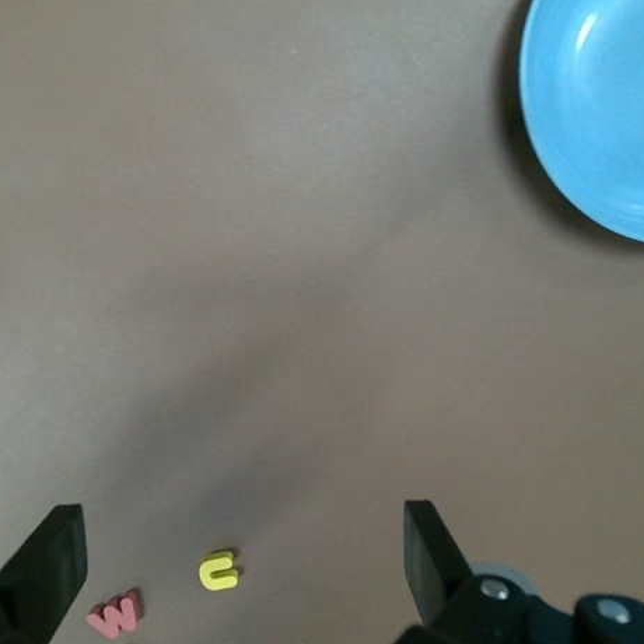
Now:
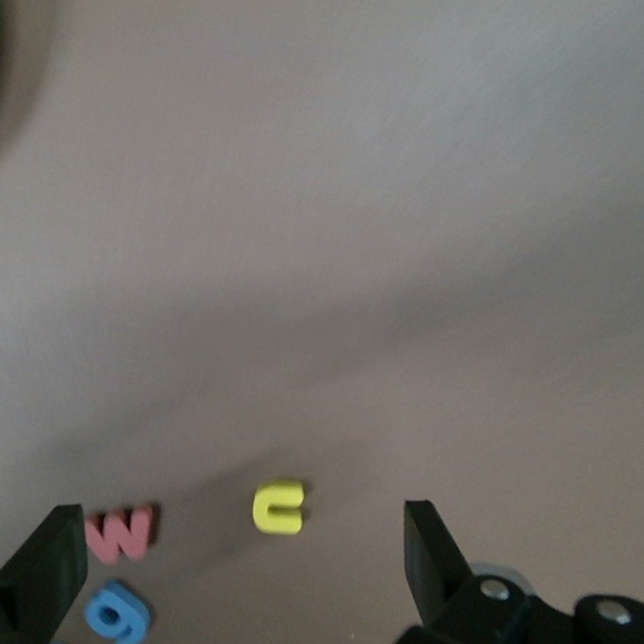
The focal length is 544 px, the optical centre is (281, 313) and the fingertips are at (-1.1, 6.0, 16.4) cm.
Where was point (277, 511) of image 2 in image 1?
[217, 574]
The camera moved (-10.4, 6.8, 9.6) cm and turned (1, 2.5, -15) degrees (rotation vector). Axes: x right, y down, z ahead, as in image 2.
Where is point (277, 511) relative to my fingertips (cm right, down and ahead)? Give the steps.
Same point in image 1: (217, 574)
Lens distortion: small
Without the rotation = (217, 574) rotated by (-1, -2.5, 15) degrees = (124, 559)
Shift in x = 124 - 277 = -153 px
Pixels from centre = 124 - 281 = -157 px
Depth = (focal length · move right - pixels from centre · move ahead) / shift = (544 · (-10.4) - (-157) · 9.6) / (-153) = (-5657.6 - (-1507.2)) / (-153) = -4150.4 / (-153) = 27.1 cm
Right of the camera = (x - centre x) · depth / focal length = (277 - 281) · 27.1 / 544 = -0.2 cm
Down from the camera = (y - centre y) · depth / focal length = (511 - 313) · 27.1 / 544 = 9.9 cm
Offset = (right, down, depth) - fingertips = (-0.2, 9.9, 27.1) - (-1.1, 6.0, 16.4) = (0.9, 3.9, 10.7) cm
Between the fingers? no
